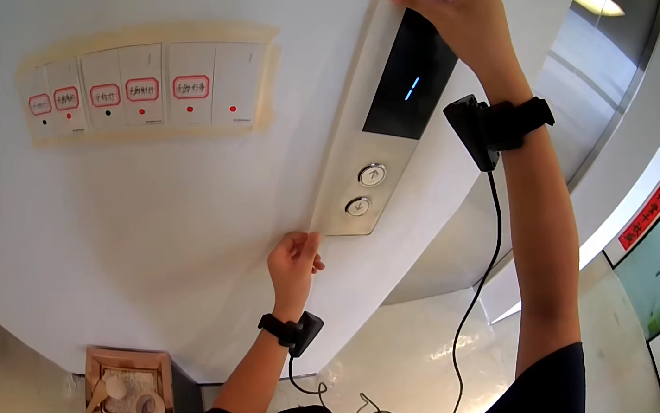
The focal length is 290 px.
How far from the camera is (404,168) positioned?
1.146ft

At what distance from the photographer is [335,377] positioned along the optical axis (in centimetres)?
135.4

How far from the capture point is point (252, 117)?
0.248 m

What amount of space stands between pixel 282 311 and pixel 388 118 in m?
0.271

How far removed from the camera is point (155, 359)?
0.640 metres

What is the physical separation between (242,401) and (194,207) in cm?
26.1

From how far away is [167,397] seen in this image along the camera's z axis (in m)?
0.575

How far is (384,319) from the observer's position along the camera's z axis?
1.617 m

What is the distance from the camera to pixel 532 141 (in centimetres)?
16.5

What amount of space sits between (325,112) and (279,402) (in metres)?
1.537

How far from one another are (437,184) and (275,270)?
25.6cm

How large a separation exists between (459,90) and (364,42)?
10.4cm

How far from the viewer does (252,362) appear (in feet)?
1.071

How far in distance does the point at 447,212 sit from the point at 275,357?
1.143ft

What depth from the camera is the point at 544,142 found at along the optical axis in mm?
162

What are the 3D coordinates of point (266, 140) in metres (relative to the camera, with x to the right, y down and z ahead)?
(-0.064, -0.067, 0.279)

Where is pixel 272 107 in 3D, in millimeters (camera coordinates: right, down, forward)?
(-54, -93, 254)

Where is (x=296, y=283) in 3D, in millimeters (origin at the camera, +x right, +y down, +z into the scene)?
(-43, 101, 360)
